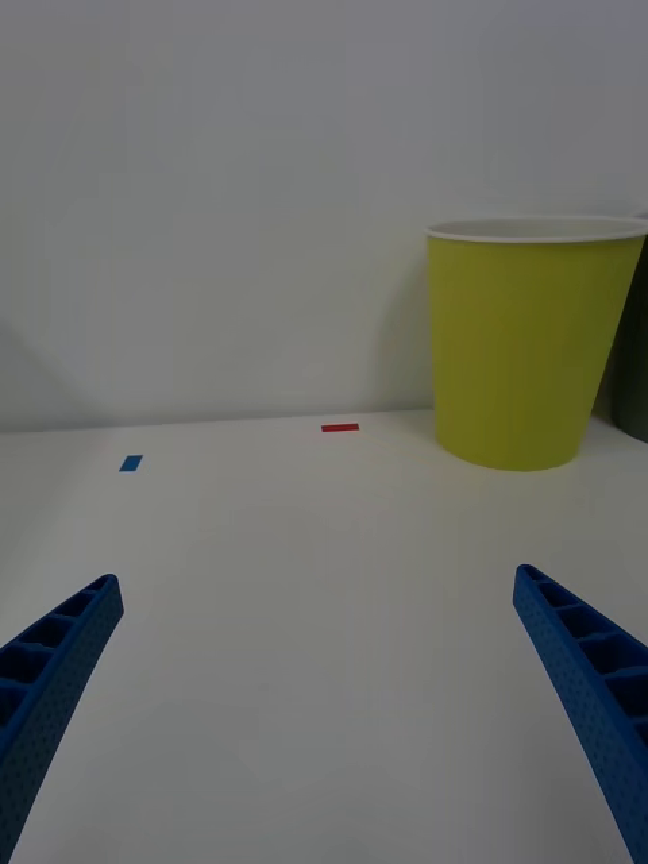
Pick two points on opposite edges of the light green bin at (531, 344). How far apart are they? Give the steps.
Physical size ~ 27.2 cm
Edges: (537, 218), (537, 470)
Size in the image = 470 - 218 = 252 px
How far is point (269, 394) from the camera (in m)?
0.669
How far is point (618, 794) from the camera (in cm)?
9.5
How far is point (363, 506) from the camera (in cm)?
48.1
